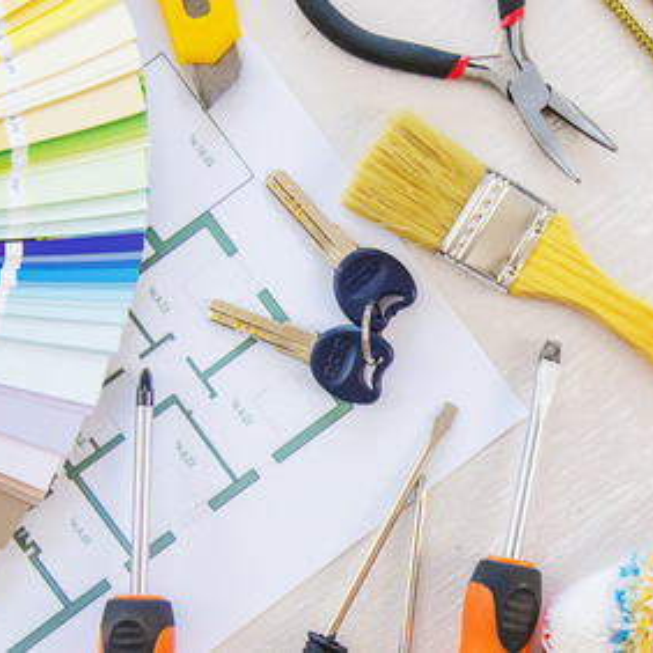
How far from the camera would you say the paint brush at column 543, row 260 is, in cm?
74.3 cm

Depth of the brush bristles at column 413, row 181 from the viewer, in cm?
73.6 cm

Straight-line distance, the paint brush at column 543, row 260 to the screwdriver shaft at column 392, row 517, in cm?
11.9 cm

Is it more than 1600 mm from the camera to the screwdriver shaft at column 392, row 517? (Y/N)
N

